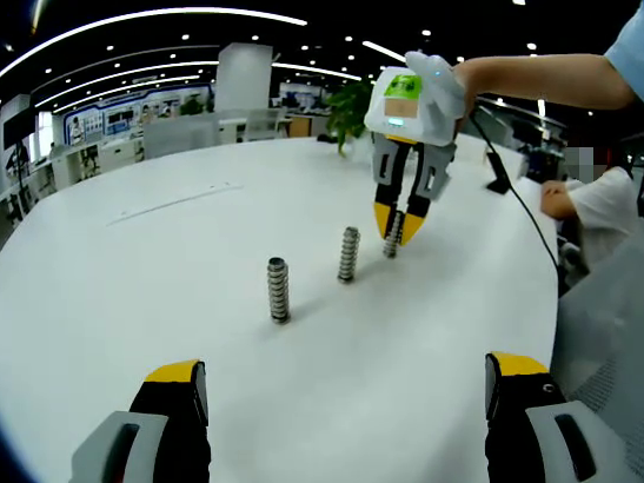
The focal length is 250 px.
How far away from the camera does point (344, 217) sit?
394mm

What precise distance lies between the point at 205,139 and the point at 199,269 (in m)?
1.220

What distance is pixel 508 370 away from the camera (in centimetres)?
6.9

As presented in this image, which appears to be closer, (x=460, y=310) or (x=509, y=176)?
(x=460, y=310)

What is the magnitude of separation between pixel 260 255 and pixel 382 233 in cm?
14.6

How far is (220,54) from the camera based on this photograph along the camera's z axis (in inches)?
154.66

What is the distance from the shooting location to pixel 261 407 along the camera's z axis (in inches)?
5.33

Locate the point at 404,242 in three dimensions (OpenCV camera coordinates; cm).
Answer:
(9.5, 0.0, 27.8)

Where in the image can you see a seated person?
[597, 214]

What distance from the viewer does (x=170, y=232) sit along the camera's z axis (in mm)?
321

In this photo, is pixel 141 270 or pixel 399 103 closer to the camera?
pixel 399 103

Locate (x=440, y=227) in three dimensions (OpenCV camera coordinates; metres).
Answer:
(0.200, -0.024, 0.389)

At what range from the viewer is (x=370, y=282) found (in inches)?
10.14

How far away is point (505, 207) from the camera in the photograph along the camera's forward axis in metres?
0.551

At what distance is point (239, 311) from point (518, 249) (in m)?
0.444

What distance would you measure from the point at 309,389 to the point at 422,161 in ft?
0.742

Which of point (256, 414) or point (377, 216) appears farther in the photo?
point (377, 216)

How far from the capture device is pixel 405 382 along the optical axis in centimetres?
15.5
